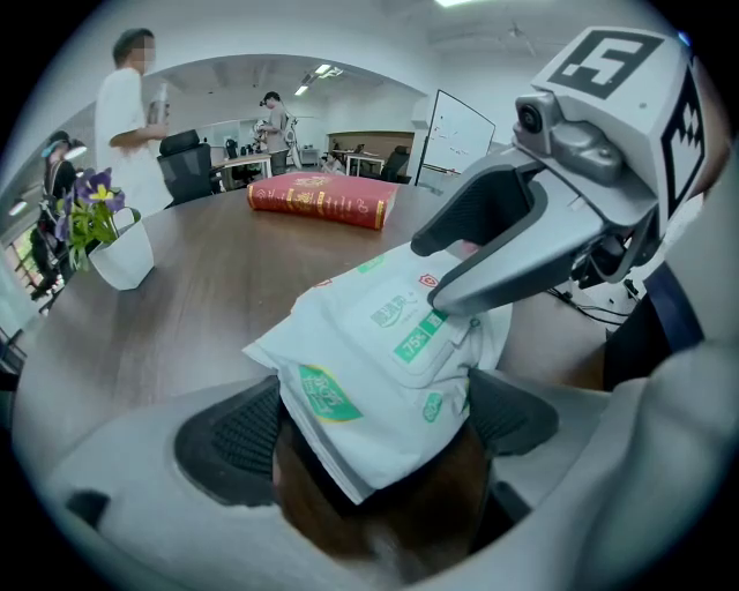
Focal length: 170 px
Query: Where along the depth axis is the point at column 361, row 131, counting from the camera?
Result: ~338.5 centimetres
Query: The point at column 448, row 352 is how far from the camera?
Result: ~9.3 centimetres
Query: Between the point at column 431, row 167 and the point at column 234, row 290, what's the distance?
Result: ~247.5 centimetres
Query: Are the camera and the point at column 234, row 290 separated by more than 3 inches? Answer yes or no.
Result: yes
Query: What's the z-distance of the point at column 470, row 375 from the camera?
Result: ~9.0 centimetres
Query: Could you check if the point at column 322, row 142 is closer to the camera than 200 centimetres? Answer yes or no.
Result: no
